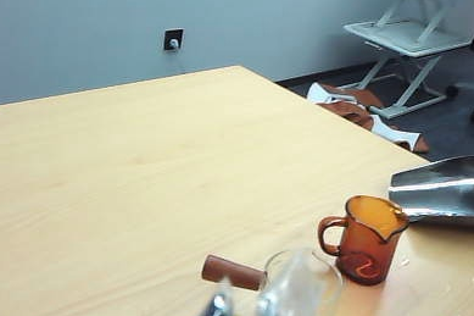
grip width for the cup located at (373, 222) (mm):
68
